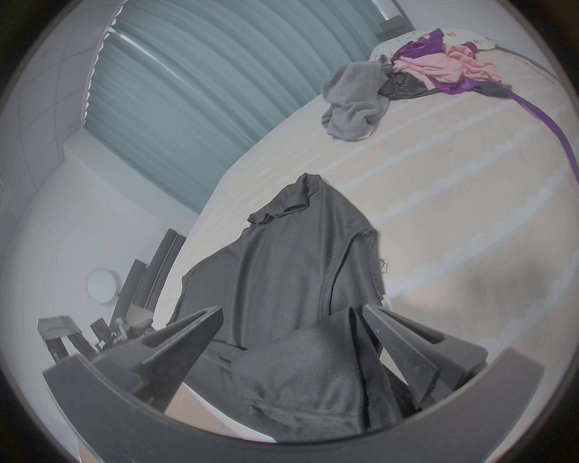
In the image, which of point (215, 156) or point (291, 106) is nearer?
point (291, 106)

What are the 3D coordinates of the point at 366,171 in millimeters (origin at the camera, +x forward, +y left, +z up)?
(209, -115, 89)

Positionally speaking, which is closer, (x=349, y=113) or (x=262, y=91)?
(x=349, y=113)

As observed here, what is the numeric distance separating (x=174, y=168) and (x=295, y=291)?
238.6cm

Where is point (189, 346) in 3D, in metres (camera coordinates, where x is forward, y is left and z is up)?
(0.056, 0.047, -0.054)

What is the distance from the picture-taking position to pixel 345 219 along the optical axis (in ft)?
0.597

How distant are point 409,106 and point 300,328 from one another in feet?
1.406

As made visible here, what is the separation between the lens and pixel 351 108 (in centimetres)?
22.4

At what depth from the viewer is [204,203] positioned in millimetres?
2251

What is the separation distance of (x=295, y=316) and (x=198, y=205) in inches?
104.17

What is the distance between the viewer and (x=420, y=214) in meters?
0.130

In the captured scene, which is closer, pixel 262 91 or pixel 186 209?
pixel 262 91

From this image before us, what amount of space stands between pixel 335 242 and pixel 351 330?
0.097m

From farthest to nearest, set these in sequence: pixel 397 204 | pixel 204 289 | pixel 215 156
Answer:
pixel 215 156 → pixel 204 289 → pixel 397 204

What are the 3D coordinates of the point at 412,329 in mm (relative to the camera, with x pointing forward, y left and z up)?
(53, -57, -45)

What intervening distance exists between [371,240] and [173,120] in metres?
2.091

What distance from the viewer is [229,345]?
193 mm

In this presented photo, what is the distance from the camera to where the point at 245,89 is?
3.439 feet

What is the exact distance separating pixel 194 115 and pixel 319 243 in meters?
1.861

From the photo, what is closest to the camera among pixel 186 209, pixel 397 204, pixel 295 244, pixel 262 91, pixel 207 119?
pixel 397 204

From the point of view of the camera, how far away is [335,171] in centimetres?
25.7

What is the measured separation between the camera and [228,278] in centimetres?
29.6

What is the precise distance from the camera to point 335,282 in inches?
6.10
